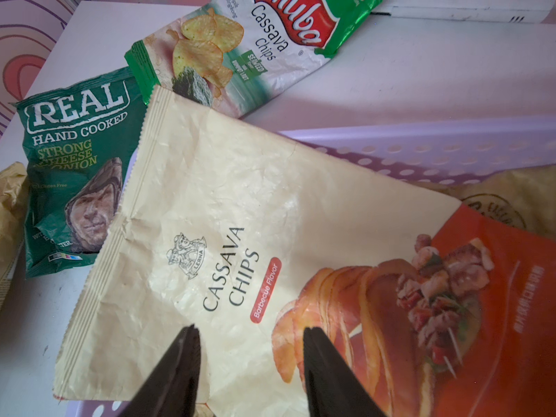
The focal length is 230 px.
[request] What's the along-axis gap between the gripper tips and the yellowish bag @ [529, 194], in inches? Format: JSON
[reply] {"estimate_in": 2.3}
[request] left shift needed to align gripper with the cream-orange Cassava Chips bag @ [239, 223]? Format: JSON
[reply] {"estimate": true}
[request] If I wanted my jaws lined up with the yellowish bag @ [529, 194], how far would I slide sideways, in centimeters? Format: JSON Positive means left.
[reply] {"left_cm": -15.3}
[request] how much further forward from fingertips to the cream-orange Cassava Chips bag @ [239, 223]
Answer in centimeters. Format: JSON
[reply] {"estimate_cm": 7.7}
